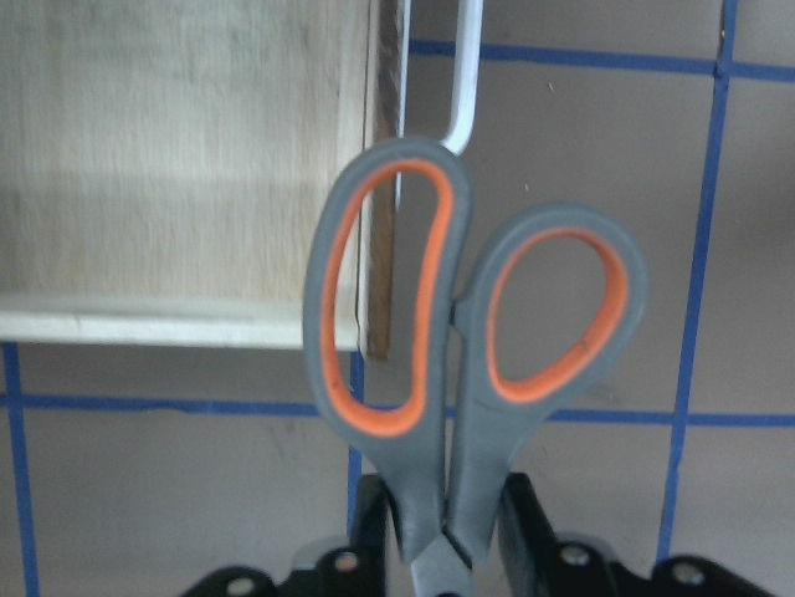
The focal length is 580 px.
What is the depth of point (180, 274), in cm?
38.4
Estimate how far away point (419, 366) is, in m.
0.144
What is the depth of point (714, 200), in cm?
38.8
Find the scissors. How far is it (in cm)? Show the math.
Location: (442, 527)
Edges: (307, 277), (541, 423)
Size in the image = sqrt((541 - 307)^2 + (423 - 277)^2) = 276 px
Physical size ≈ 6.8 cm
Distance = focal length * physical size / size in the image = 580 * 6.8 / 276 = 14.3 cm
